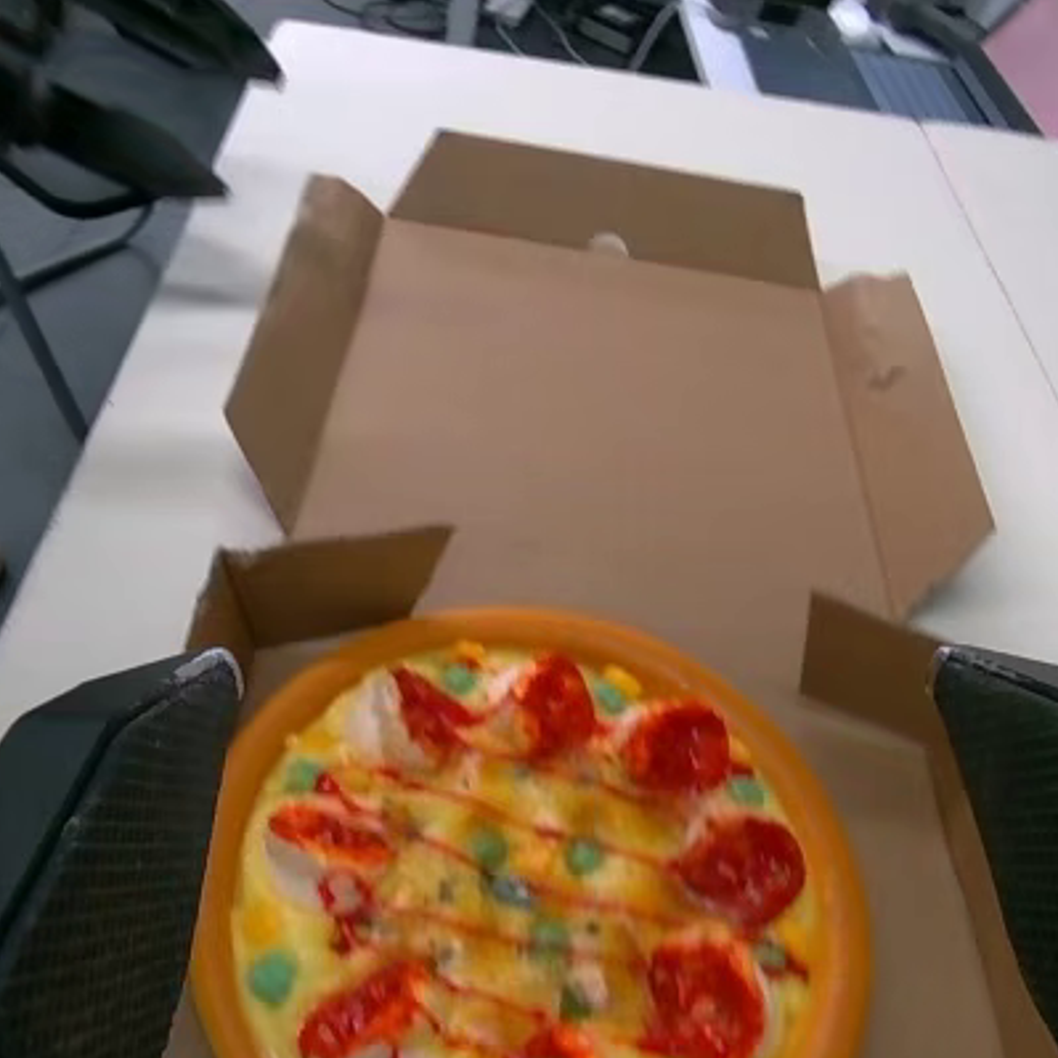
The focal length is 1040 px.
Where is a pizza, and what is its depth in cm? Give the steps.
Pixel: (529, 902)
Opposite edges: (232, 939), (830, 898)
Apparent span = √((830 − 232)² + (939 − 898)²) = 599 px
Actual span ≈ 14.8 cm
Distance = focal length × actual span ÷ apparent span = 1040 × 14.8 ÷ 599 = 25.7 cm
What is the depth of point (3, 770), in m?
0.070
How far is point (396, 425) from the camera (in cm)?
38.9
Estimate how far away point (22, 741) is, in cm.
7.3
